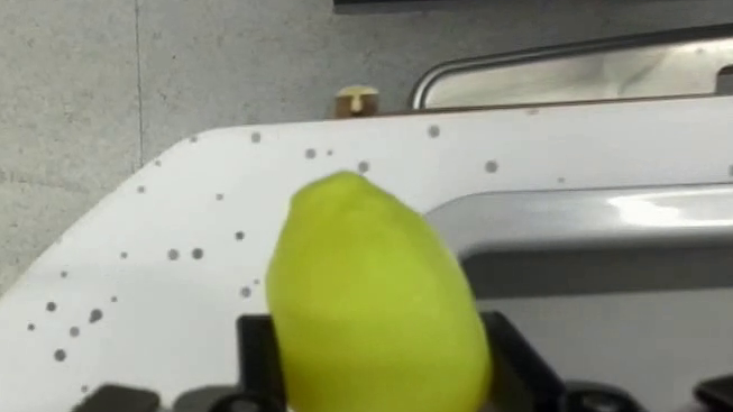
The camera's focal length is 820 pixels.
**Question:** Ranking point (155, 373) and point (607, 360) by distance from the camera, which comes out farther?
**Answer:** point (607, 360)

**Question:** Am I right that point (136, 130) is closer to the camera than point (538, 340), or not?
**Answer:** No

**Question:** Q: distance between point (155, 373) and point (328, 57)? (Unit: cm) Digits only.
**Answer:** 59.8

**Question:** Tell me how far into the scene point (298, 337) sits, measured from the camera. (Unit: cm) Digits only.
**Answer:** 14.1

